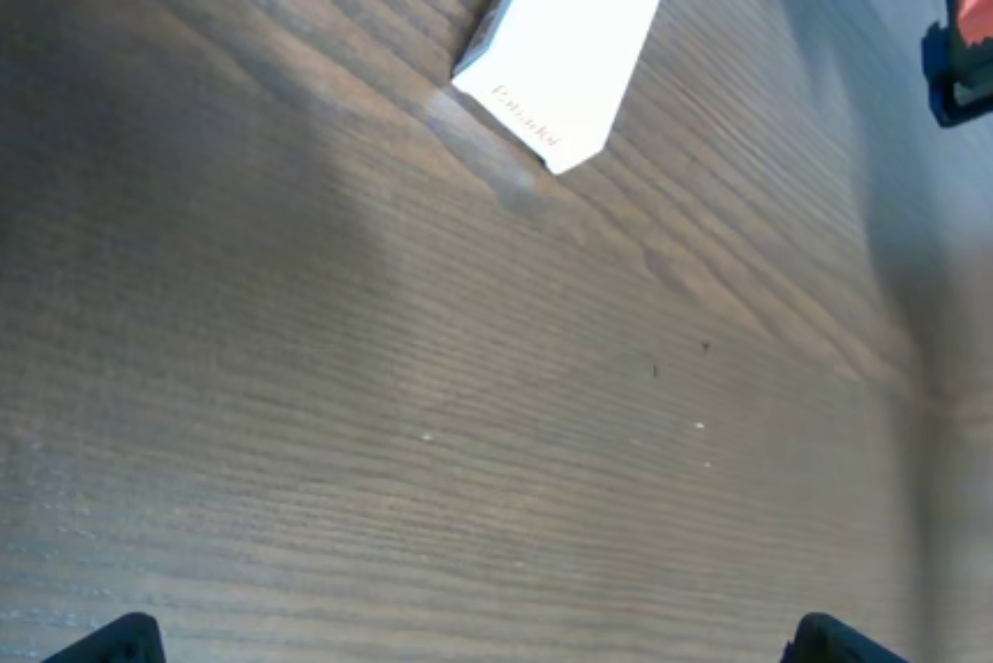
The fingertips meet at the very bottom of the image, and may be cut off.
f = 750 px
what sideways move puts the gripper in line with the orange packet at (984, 10)? [centimetres] Use a full sentence. -> The side offset from the fingertips to the orange packet at (984, 10) works out to 20.0 cm right.
Along the tool's pointing axis, how far past the tip is the orange packet at (984, 10)? [centimetres] Use a full sentence. -> Moving straight along its axis, the tool tip reaches the level of the orange packet at (984, 10) after 25.4 cm.
